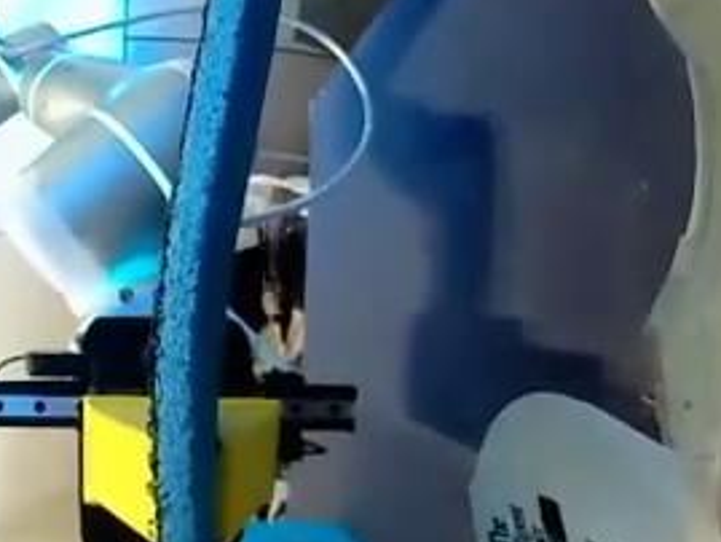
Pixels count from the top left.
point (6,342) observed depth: 2008 millimetres
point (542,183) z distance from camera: 379 millimetres
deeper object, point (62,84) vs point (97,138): point (62,84)
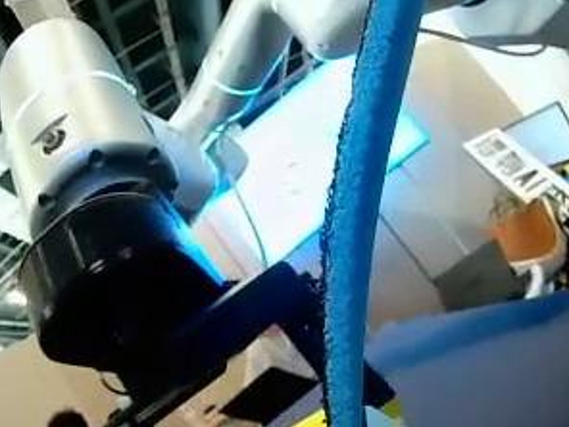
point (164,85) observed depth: 5880 millimetres
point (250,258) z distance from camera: 2306 millimetres
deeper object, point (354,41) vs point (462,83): point (462,83)
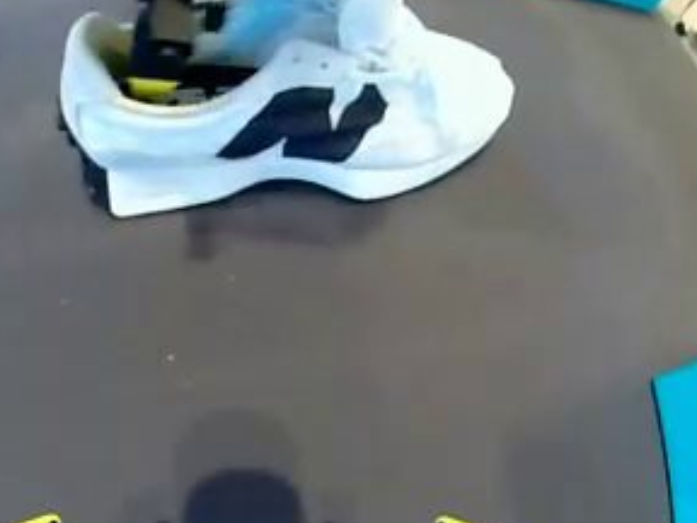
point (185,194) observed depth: 299 millimetres
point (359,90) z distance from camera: 266 millimetres
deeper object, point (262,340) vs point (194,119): point (262,340)
